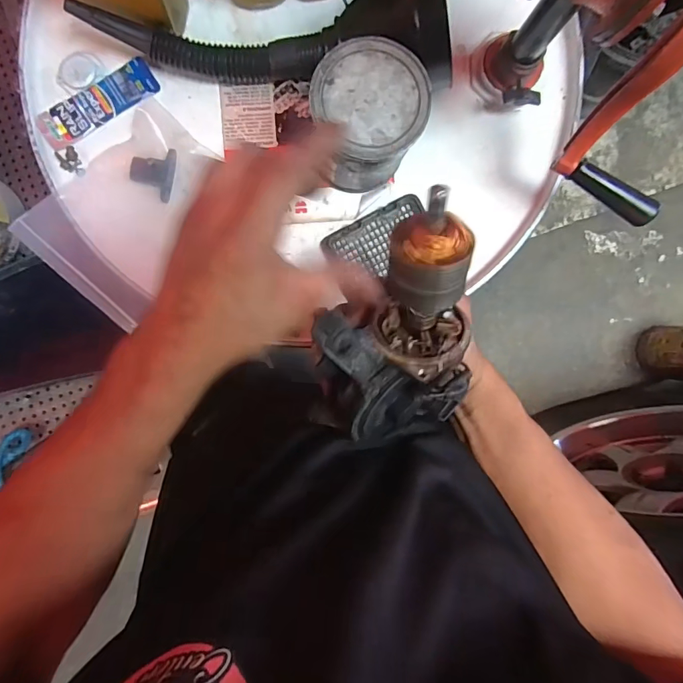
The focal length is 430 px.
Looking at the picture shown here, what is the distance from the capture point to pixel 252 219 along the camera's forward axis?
20.1 cm

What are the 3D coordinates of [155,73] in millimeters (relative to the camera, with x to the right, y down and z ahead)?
(-199, -286, 430)

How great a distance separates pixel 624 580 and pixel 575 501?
0.051 meters

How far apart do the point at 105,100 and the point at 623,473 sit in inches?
50.64

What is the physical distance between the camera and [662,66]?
0.299 metres

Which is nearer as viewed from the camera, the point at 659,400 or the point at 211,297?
the point at 211,297

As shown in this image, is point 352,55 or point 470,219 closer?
point 352,55

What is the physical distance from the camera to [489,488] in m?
0.333

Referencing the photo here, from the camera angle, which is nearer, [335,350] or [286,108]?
[335,350]

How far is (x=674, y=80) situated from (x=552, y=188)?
1.562m

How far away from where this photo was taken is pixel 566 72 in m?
0.476

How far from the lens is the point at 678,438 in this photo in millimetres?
1147

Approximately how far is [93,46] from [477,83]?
421mm

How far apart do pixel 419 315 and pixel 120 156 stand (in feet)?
1.213

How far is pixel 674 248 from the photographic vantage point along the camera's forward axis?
147.4cm

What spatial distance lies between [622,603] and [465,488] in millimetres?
112

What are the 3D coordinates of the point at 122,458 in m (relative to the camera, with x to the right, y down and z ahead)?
(-0.119, 0.062, 0.228)

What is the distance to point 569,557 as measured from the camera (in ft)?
1.018

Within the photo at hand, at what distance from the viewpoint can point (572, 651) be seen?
24.2 cm

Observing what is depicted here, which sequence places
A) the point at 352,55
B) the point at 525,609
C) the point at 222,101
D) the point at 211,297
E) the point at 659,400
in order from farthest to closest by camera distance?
1. the point at 659,400
2. the point at 222,101
3. the point at 352,55
4. the point at 525,609
5. the point at 211,297

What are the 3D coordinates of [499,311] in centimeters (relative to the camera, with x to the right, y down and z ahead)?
(48.9, -10.2, 139.3)

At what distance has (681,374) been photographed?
132.4 cm

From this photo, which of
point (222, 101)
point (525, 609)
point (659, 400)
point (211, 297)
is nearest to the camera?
point (211, 297)
